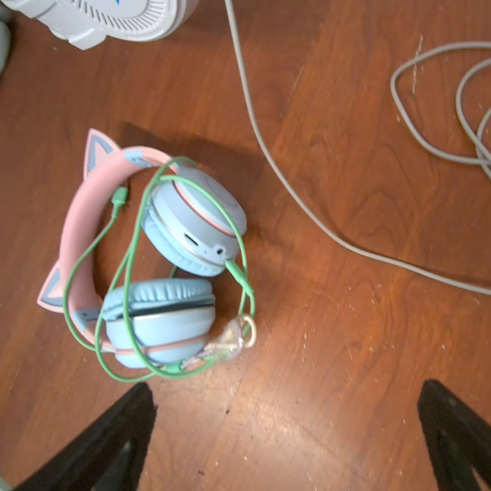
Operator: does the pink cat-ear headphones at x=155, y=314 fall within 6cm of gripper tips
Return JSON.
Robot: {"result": false}
